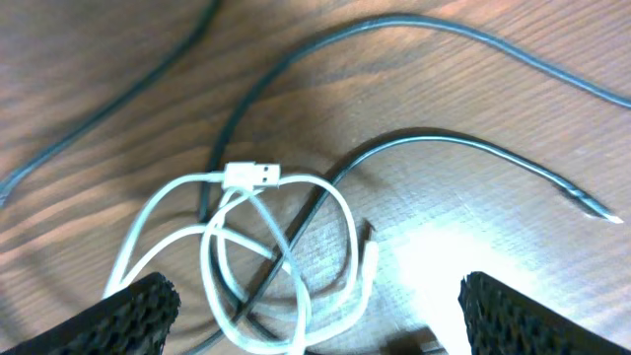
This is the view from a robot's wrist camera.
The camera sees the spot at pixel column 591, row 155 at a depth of 166 millimeters.
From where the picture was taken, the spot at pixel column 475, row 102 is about 159 millimeters away.
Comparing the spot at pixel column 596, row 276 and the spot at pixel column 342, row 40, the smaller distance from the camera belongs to the spot at pixel column 342, row 40.
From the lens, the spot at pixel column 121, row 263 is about 163 millimeters away.
